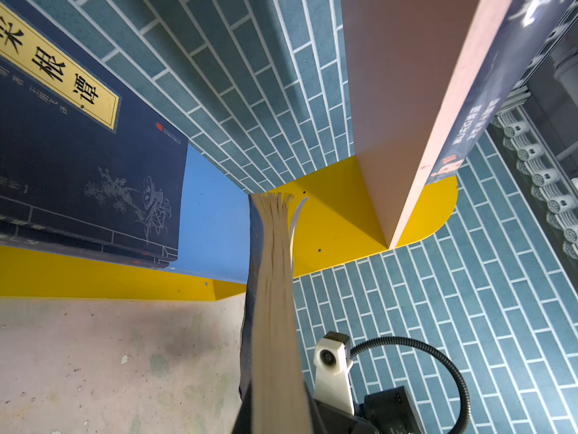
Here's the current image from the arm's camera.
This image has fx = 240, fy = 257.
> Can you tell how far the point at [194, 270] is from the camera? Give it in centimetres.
Somewhere near 29.7 cm.
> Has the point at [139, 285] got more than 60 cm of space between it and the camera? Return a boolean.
false
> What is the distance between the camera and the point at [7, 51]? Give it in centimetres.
14.4 cm or so.
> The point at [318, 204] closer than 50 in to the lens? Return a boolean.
true
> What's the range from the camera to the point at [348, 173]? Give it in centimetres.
About 52.3 cm.
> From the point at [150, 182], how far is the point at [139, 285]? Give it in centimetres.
They're about 22.6 cm apart.
